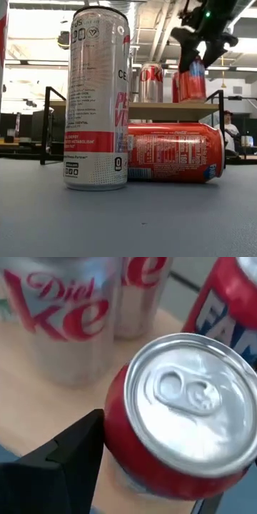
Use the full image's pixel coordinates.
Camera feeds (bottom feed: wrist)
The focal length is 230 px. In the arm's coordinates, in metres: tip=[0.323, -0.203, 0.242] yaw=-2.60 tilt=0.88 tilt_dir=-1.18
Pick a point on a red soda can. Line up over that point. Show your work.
Red soda can: at (187, 427)
Where the gripper would land: (182, 426)
Error right in the picture ≈ -0.008 m (as if seen from straight overhead; perspective puts the point's pixel right of the landing spot)
Error up in the picture ≈ -0.011 m
Picture right, in the arm's axes = (cos(yaw), sin(yaw)) = (cos(-2.60), sin(-2.60)) = (-0.857, -0.516)
Picture up, in the arm's axes = (-sin(yaw), cos(yaw)) = (0.516, -0.857)
Move = error right × picture right + error up × picture up = -0.008 × (-0.857, -0.516) + (-0.011) × (0.516, -0.857) = (0.001, 0.014) m
Target = tip + move = (0.323, -0.203) + (0.001, 0.014) = (0.324, -0.189) m
Distance to move = √(0.001² + 0.014²) = 0.014 m
Lined up already (within 0.02 m)? 0.014 < 0.02, so yes
